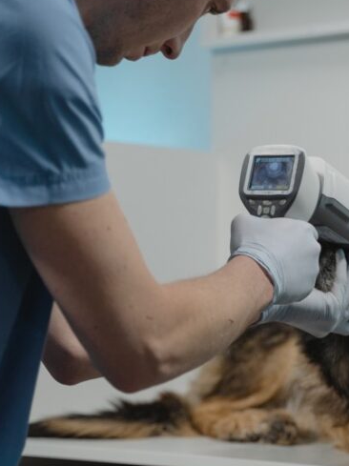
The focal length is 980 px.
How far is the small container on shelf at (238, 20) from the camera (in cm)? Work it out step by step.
Endpoints: (217, 20), (254, 20)
Real size ≈ 11.3 cm
Size in the image = 254 − 217 = 37 px
Distance from the camera = focal length × real size / size in the image = 980 × 11.3 / 37 = 299.3 cm
